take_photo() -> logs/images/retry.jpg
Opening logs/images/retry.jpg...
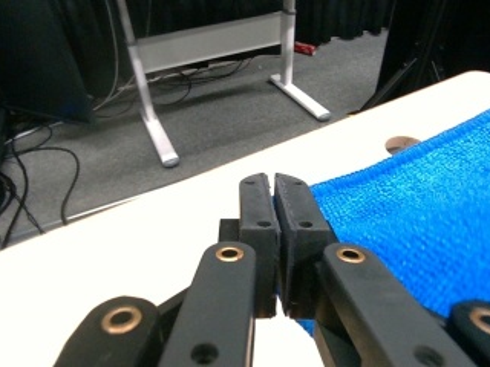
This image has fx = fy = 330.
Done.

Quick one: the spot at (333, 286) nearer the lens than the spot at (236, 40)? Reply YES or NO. YES
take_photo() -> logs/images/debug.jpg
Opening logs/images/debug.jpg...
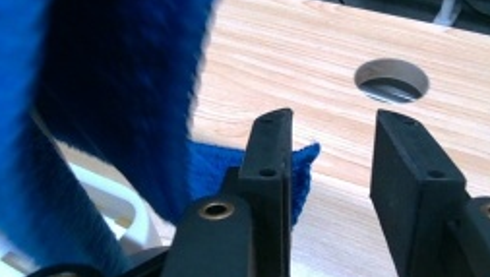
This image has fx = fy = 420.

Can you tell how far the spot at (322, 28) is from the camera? 1.1 ft
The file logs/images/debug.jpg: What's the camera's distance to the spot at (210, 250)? 0.2 ft
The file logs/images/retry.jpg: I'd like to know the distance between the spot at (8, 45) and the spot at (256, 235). 5.3 ft
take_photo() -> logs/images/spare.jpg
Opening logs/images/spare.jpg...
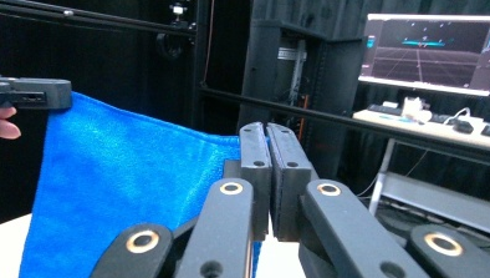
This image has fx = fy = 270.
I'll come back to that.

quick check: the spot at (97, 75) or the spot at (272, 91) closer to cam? the spot at (97, 75)
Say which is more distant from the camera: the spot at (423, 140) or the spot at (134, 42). the spot at (134, 42)
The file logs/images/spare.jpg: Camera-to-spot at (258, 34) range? 5.1 ft
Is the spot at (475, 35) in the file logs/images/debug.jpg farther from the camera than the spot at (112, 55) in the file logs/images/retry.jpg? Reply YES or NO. NO
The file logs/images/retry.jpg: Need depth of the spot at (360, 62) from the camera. 6.7 ft
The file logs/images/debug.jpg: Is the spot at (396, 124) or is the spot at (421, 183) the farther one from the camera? the spot at (396, 124)
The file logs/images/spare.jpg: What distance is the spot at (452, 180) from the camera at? 5.5 ft
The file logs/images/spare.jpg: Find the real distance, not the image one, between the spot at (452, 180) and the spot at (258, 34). 4.9 ft
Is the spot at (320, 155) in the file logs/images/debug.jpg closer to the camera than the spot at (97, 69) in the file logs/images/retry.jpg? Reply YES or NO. YES
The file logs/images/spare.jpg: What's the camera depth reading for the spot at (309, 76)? 6.7 ft
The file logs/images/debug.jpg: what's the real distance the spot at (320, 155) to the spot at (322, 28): 0.4 ft
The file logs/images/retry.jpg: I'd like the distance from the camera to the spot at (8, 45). 4.2 ft
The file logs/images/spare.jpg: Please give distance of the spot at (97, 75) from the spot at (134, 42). 0.8 ft
